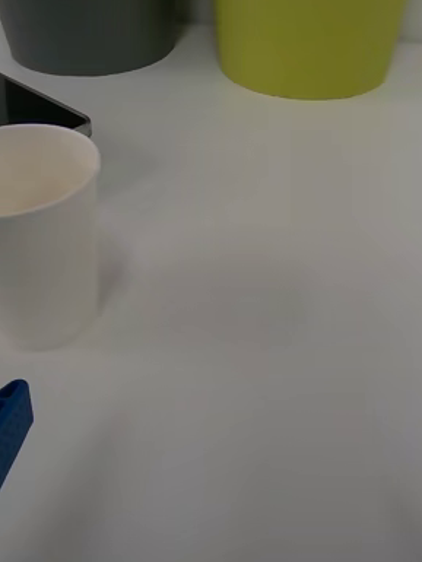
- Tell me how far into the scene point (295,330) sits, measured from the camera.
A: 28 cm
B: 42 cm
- A
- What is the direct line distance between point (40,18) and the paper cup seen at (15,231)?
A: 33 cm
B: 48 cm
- A
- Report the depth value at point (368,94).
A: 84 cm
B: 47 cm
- B
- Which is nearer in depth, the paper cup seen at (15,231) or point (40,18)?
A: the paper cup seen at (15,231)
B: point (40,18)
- A
